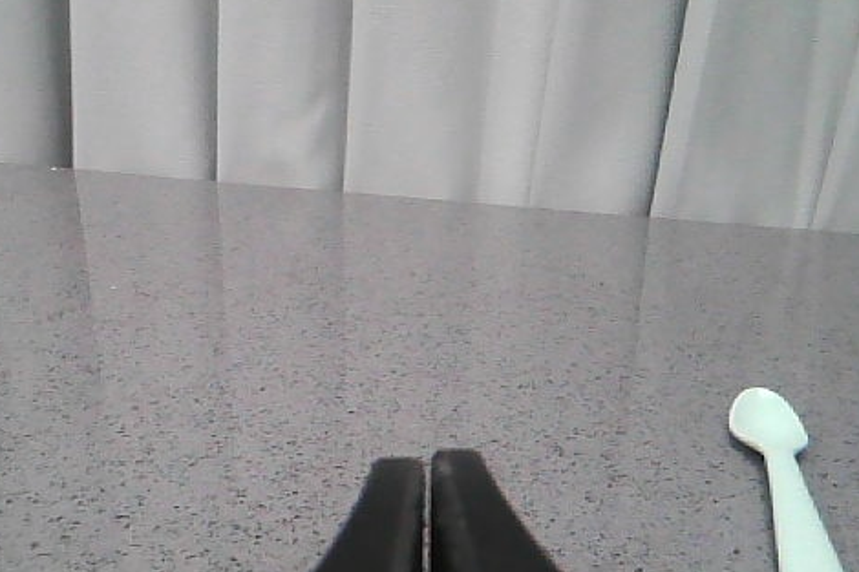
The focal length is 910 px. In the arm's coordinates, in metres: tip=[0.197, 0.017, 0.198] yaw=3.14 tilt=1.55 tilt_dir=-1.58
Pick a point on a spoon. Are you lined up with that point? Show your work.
Spoon: pixel (790, 507)
Going straight down, the gripper lands: below the image
Gap right in the image ≈ 0.145 m
Gap up in the image ≈ 0.185 m
Image right, in the arm's axes = (cos(yaw), sin(yaw)) = (cos(3.14), sin(3.14)) = (-1.000, 0.002)
Image up, in the arm's axes = (-sin(yaw), cos(yaw)) = (-0.002, -1.000)
Move = gap right * image right + gap up * image up = 0.145 * (-1.000, 0.002) + 0.185 * (-0.002, -1.000) = (-0.145, -0.185) m
New position = tip + move = (0.197, 0.017) + (-0.145, -0.185) = (0.052, -0.168) m
Length of the move = sqrt((-0.145)^2 + (-0.185)^2) = 0.235 m
Lined up (within 0.02 m)? 0.235 >= 0.02, so no
